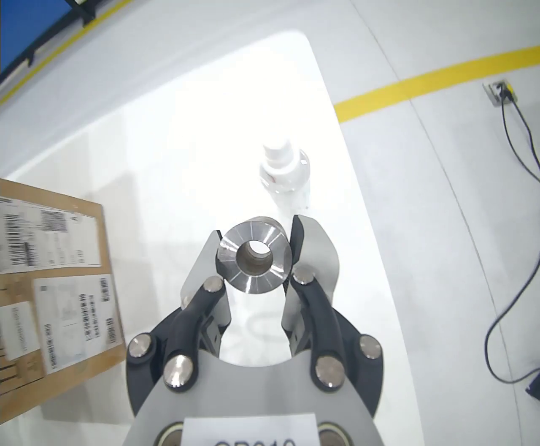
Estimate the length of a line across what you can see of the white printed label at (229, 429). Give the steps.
Actual size ≈ 3.4 cm
Endpoints: (182, 429), (317, 429)
Size in pixels = 317 − 182 = 135 px
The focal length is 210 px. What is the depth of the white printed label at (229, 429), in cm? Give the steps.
Depth = focal length × actual size / size in pixels = 210 × 3.4 / 135 = 5.3 cm
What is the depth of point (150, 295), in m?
0.277
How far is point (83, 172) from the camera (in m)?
0.327
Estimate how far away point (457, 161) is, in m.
0.718
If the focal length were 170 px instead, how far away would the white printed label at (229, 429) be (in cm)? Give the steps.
Depth = focal length × actual size / size in pixels = 170 × 3.4 / 135 = 4.3 cm
